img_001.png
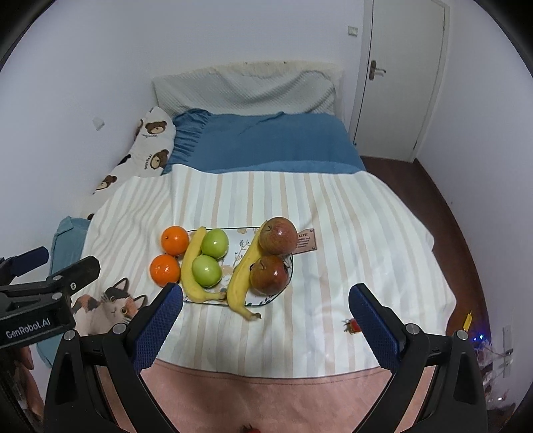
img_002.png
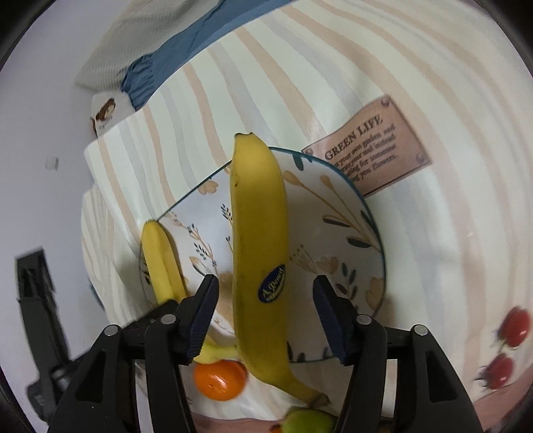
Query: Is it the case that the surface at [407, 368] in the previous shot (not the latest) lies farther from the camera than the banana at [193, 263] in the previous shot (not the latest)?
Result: no
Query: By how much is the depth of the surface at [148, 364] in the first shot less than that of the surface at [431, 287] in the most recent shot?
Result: 2.9 cm
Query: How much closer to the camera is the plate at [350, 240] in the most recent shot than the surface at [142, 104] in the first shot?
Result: 109.9 cm
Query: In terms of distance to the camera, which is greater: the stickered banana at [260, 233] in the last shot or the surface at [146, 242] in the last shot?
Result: the surface at [146, 242] in the last shot
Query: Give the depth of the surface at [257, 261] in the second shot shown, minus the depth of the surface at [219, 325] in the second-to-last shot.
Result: -22.0 cm
